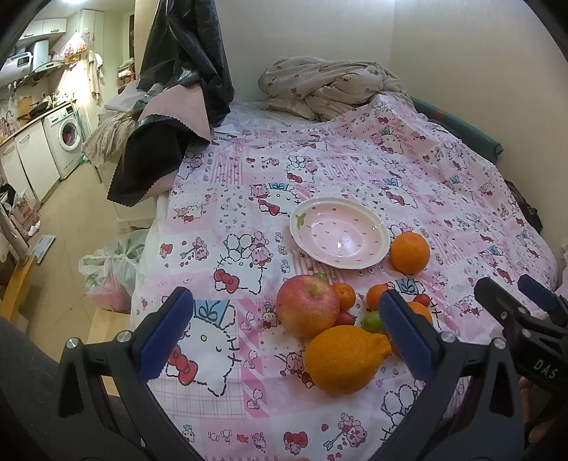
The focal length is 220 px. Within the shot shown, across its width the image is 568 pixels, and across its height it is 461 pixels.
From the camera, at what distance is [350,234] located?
0.438 meters

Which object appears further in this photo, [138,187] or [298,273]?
[138,187]

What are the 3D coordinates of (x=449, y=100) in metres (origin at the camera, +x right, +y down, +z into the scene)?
(1.059, -0.816, 0.926)

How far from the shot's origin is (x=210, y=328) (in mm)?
259

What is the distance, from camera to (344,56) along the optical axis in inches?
52.02

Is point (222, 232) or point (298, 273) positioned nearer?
point (298, 273)

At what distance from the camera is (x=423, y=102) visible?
1.069m

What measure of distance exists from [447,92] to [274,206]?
1.437 m

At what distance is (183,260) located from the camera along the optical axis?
13.65 inches

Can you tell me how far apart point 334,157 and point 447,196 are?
40.2cm

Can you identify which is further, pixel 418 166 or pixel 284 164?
pixel 418 166

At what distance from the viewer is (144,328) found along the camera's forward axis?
0.069 metres

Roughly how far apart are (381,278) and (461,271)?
0.677ft

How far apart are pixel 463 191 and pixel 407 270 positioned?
525 millimetres

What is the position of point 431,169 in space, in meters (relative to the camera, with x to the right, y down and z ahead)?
(0.546, -0.216, 0.668)

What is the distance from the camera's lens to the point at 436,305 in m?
0.299

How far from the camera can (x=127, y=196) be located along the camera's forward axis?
466 mm

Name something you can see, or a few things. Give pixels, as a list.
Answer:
- washing machine [69, 137]
